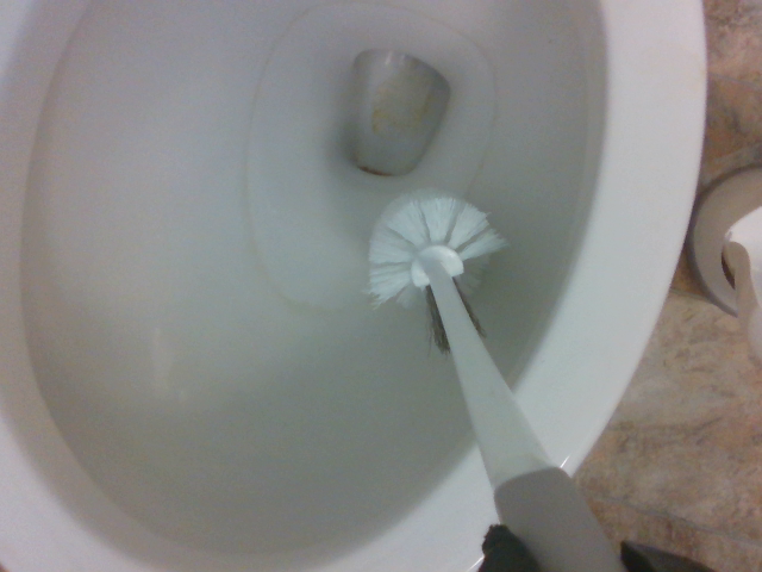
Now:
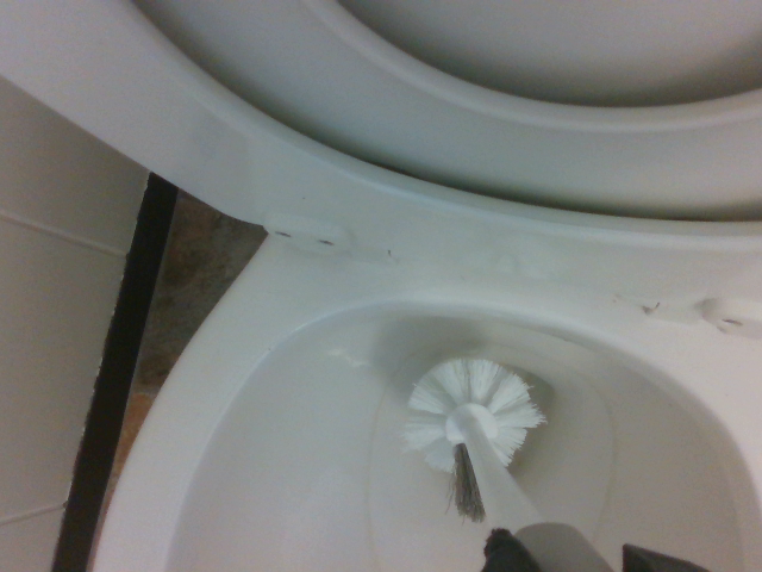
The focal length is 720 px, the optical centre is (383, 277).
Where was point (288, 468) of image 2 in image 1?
[159, 80]
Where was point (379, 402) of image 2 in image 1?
[266, 53]
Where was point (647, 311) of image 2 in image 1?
out of view
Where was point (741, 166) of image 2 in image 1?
out of view
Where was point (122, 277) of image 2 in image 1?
out of view
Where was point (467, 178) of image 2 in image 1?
out of view
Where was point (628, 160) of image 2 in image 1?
out of view
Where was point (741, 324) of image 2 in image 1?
out of view
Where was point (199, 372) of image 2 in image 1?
out of view
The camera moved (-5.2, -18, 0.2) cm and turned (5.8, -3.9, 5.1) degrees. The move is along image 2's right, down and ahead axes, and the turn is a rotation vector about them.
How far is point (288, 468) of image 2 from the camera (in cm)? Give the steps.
Same point in image 1: (159, 80)
Lens distortion: small
Corrected for the turn = (159, 80) rotated by (-5.8, 3.9, -5.1) degrees = (203, 177)
Shift in y = 177 − 468 = -291 px
Pixels from centre = 177 − 277 = -100 px
Depth = (focal length × move down − pixels from centre × move ahead) ÷ shift = (720 × (-18) − (-100) × 0.2) ÷ (-291) = (-12960 − (-20)) ÷ (-291) = -12940 ÷ (-291) = 44.5 cm
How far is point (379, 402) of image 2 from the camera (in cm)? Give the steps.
Same point in image 1: (266, 53)
Lens distortion: small
Corrected for the turn = (266, 53) rotated by (-5.8, 3.9, -5.1) degrees = (303, 141)
Shift in y = 141 − 402 = -261 px
Pixels from centre = 141 − 277 = -136 px
Depth = (focal length × move down − pixels from centre × move ahead) ÷ shift = (720 × (-18) − (-136) × 0.2) ÷ (-261) = (-12960 − (-27.2)) ÷ (-261) = -12932.8 ÷ (-261) = 49.6 cm
